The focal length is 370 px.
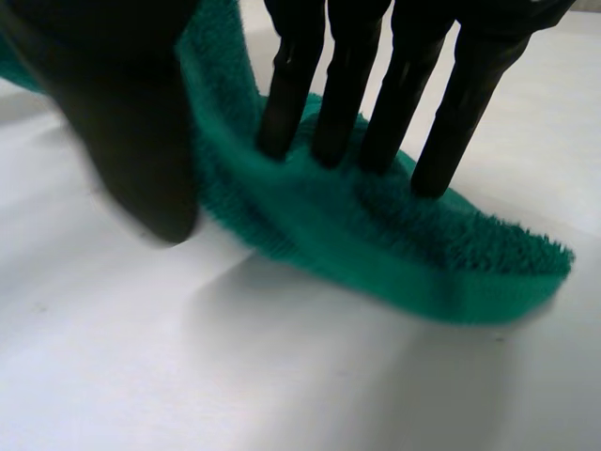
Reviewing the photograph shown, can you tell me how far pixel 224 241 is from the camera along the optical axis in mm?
280

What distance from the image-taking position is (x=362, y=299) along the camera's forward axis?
0.770ft

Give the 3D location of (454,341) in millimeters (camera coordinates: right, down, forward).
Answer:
(90, 68, 211)

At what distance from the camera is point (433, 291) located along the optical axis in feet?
0.724

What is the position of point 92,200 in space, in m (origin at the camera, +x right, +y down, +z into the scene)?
(-0.184, -0.020, 0.330)

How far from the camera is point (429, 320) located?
220 millimetres

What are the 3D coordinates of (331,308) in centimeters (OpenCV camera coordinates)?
(2.1, 5.4, 23.4)

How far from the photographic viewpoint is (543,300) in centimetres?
21.6

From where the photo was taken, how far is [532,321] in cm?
21.1

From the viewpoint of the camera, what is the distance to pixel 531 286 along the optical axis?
214 mm

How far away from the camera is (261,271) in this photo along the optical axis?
0.848 ft

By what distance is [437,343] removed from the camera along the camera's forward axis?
21.1 cm
